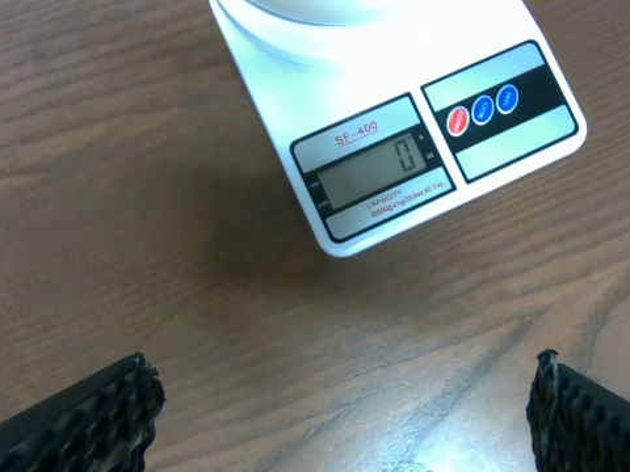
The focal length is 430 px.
- Is the display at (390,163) less broad than 4cm?
- Yes.
- State which way the scale at (414,98) must move sideways for it to be horizontally centred in the photo.
- Left.
- Considering the location of the display at (390,163), what displacement along the camera's left/right, up/down and forward/back would the scale at (414,98) need to reach it? Give it in cm.
- 1.2cm left, 3.3cm down, 0.3cm back.
